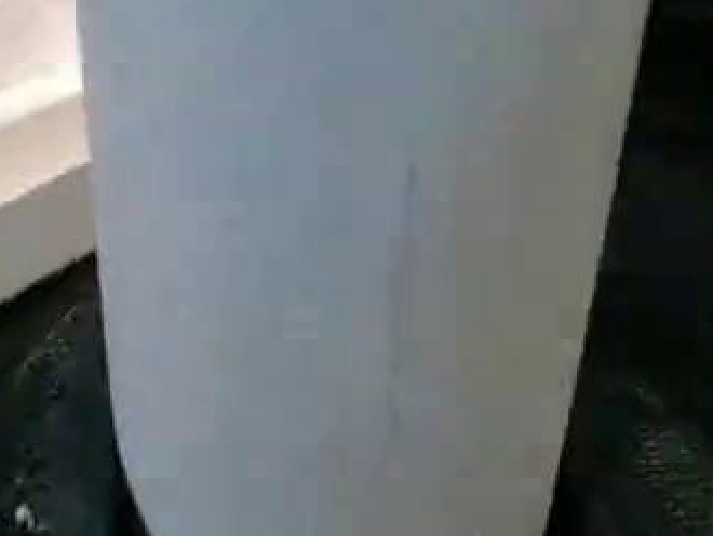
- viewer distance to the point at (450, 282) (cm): 5
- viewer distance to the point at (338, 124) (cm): 5
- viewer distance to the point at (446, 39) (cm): 5
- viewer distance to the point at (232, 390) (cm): 6
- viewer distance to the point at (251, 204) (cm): 5
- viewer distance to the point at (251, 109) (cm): 5
